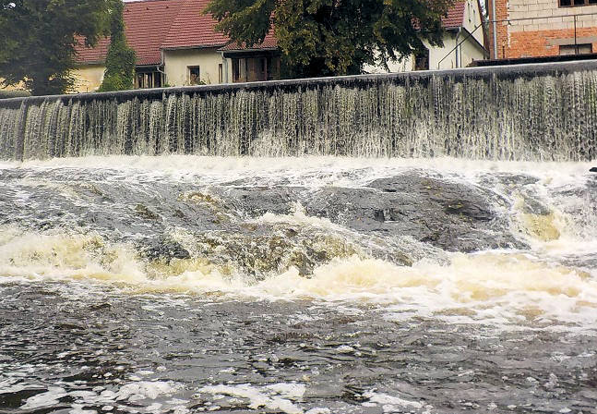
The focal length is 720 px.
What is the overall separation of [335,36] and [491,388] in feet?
58.3

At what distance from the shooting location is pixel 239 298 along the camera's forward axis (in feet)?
22.3

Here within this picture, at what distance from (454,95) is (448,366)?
1057cm

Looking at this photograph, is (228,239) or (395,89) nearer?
(228,239)

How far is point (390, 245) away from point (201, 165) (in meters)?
7.46

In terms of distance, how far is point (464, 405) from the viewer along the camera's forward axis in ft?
12.1

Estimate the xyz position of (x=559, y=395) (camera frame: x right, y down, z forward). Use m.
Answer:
(1.34, 0.96, 3.83)

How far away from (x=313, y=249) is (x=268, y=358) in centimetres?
388

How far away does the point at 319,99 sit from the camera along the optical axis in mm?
15342

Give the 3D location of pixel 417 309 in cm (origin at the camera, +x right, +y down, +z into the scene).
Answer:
(99, 85, 614)

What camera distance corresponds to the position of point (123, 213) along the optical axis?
9797 mm

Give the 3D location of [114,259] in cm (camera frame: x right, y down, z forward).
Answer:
(-215, 61, 838)

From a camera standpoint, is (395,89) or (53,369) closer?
(53,369)

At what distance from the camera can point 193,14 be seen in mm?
33281

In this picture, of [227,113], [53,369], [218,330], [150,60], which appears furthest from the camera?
[150,60]

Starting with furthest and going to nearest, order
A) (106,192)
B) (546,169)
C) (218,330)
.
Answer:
1. (546,169)
2. (106,192)
3. (218,330)

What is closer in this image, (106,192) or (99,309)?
(99,309)

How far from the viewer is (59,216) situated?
9493mm

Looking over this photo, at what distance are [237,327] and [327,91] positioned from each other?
10.4 m

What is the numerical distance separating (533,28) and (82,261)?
19420 millimetres

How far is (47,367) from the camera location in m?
4.31

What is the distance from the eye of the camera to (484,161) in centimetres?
1382

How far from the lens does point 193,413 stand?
355cm
